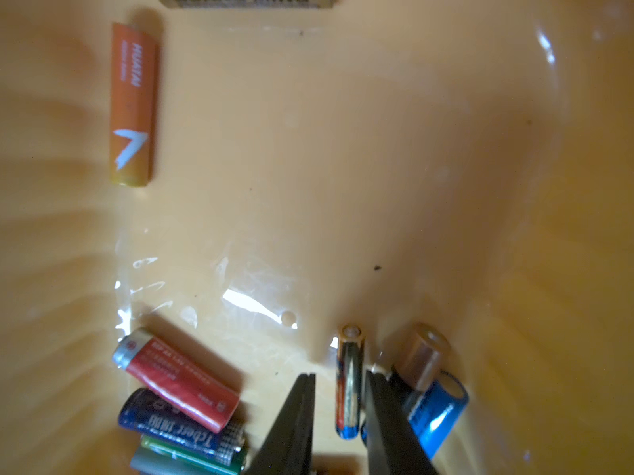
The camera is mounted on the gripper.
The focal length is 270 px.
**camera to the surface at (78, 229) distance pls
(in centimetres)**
9.5cm

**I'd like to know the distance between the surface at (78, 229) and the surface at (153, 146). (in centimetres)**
3.6cm

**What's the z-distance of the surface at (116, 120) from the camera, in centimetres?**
8.5cm

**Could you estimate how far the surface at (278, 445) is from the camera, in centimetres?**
6.5cm

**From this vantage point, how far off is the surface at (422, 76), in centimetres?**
7.4cm

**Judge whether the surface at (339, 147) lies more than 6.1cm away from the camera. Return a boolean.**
True

